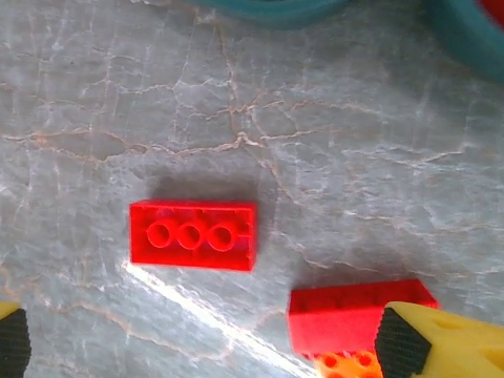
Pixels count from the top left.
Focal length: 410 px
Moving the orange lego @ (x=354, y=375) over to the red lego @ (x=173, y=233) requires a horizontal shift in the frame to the left.
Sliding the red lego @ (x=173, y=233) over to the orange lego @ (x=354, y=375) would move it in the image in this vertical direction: down.
